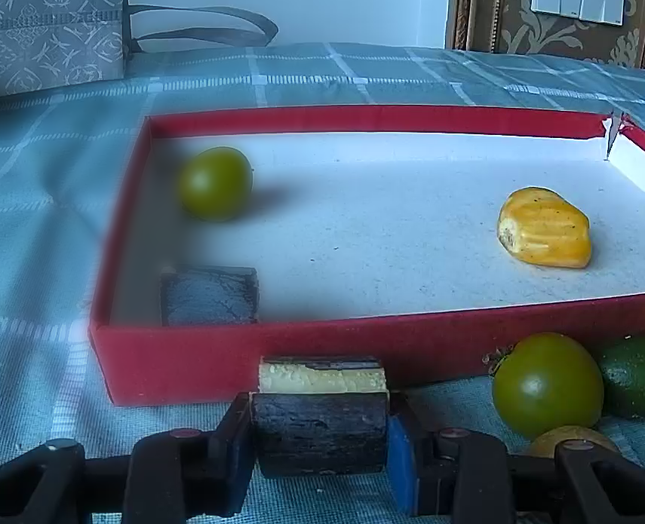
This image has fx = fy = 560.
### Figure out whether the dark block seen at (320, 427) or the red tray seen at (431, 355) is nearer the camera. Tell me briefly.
Should be the dark block.

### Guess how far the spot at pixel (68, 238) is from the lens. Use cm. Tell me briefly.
It's roughly 25.6 centimeters from the lens.

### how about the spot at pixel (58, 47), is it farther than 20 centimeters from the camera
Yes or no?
Yes.

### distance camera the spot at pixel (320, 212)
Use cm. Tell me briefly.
The depth is 27.8 centimeters.

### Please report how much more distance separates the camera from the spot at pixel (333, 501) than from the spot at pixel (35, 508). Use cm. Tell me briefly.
About 7.7 centimeters.

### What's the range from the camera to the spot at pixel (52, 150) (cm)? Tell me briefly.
Maybe 34.4 centimeters.

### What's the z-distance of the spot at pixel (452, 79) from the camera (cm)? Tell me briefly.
Somewhere near 53.6 centimeters.

